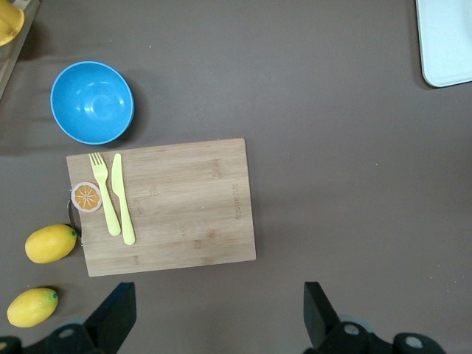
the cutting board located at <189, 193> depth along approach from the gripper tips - 375 mm
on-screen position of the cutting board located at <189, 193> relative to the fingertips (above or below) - above
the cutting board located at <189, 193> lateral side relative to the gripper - left
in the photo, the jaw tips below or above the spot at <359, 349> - above
